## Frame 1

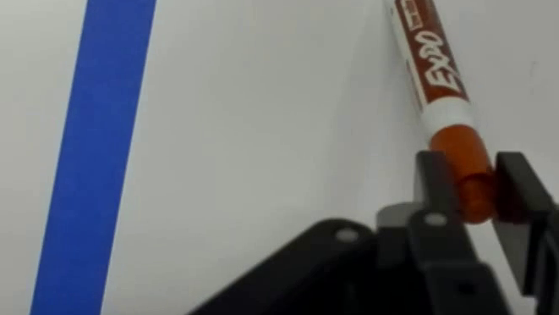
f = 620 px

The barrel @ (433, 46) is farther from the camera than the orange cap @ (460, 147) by 3.6 cm.
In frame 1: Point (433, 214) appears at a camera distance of 12.7 cm.
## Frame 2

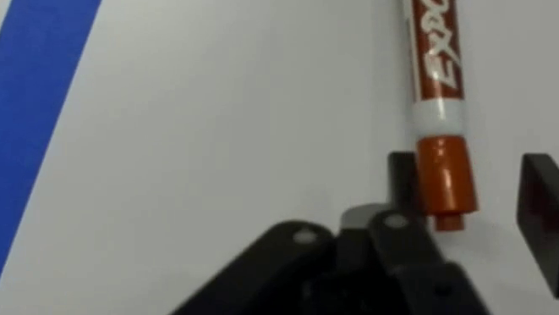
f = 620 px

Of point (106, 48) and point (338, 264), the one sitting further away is point (106, 48).
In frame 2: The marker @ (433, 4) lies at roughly 18.0 cm from the camera.
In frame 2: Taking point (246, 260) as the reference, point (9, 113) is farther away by 8.0 cm.
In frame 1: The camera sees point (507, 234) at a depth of 14.4 cm.
